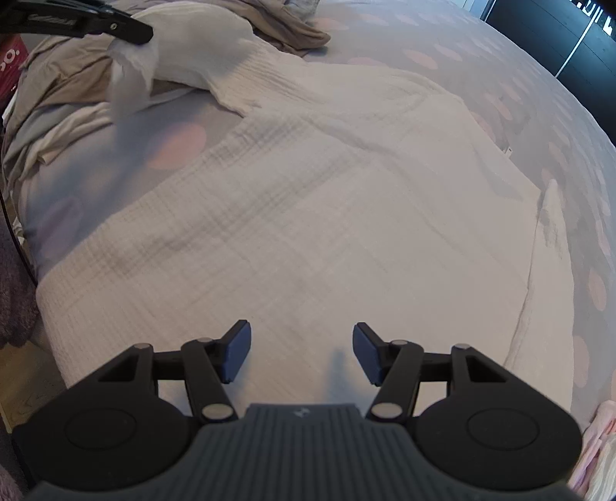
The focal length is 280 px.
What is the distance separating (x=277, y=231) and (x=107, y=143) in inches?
9.26

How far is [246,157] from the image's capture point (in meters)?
0.266

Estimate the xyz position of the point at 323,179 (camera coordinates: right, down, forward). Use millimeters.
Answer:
(20, -75, 265)

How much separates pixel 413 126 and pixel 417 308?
0.232 meters

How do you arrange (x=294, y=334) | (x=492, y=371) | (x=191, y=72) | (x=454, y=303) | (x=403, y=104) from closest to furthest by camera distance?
(x=492, y=371), (x=294, y=334), (x=454, y=303), (x=191, y=72), (x=403, y=104)

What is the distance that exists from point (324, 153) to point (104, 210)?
0.227 metres

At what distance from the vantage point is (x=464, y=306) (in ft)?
0.768

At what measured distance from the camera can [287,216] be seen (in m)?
0.245

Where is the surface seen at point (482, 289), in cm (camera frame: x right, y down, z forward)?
(17.7, 3.0, 24.4)

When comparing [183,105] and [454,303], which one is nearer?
[454,303]

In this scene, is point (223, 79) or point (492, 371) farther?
point (223, 79)

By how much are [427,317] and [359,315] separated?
0.202 feet

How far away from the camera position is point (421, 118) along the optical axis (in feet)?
1.085

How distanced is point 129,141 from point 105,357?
0.750 ft

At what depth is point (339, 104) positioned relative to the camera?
1.032ft

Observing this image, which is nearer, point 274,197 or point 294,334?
point 294,334

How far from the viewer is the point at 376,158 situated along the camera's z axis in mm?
285

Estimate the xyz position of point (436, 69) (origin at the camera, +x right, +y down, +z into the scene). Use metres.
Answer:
(0.250, -0.354, 0.413)

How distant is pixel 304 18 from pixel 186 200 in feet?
1.126

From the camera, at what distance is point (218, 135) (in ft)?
0.900

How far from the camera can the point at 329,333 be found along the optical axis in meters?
0.209

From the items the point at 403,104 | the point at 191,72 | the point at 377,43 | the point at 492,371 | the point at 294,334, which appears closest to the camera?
the point at 492,371

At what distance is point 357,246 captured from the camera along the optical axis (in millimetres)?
242
